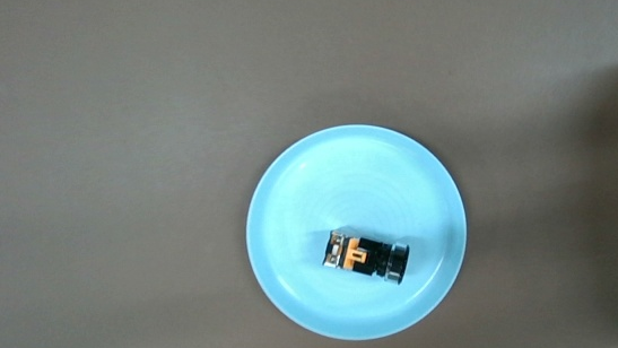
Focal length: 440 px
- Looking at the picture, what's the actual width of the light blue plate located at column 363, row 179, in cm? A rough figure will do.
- ~19 cm
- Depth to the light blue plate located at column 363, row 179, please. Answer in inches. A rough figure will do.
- ~15 in
